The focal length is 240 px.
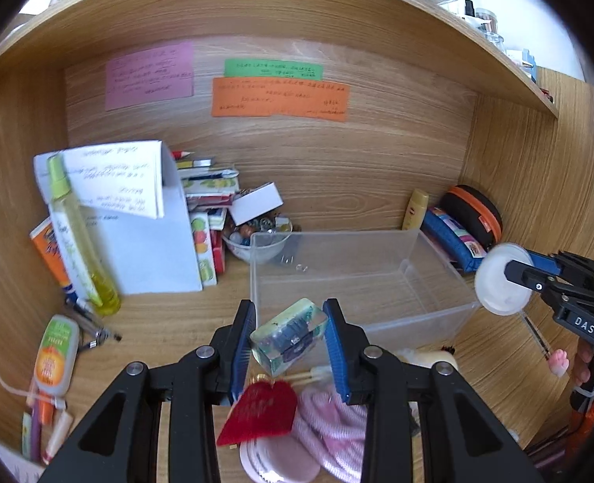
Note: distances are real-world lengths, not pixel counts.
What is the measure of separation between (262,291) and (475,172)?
0.51 m

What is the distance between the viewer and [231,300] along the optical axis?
0.30 m

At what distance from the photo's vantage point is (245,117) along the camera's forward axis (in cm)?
31.9

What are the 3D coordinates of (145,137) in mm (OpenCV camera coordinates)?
(-228, -160, 289)

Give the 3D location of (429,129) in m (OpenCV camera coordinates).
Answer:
(0.265, -0.223, 0.388)

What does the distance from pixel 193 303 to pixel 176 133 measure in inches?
9.79

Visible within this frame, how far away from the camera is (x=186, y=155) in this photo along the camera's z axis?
30.0cm

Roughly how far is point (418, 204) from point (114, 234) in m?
0.51

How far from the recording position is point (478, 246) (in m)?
0.36

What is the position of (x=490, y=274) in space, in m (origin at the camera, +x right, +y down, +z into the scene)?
(0.180, 0.030, 0.169)

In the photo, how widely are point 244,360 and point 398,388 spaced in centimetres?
5.8

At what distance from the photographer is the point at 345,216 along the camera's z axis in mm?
456

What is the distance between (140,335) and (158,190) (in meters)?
0.18

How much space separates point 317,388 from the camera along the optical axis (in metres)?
0.18

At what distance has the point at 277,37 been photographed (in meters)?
0.25

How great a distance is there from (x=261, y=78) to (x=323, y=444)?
423 millimetres

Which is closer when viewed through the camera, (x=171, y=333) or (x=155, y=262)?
(x=171, y=333)

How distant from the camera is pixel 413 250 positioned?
0.36 metres

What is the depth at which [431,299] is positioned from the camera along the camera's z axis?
301 mm

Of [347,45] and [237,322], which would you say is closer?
[237,322]

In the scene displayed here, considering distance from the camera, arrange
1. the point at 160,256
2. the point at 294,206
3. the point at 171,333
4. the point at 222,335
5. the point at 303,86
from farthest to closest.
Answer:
the point at 294,206
the point at 303,86
the point at 160,256
the point at 171,333
the point at 222,335

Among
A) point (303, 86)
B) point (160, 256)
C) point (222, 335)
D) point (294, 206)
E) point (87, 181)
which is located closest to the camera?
point (222, 335)

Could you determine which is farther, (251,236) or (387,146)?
(387,146)
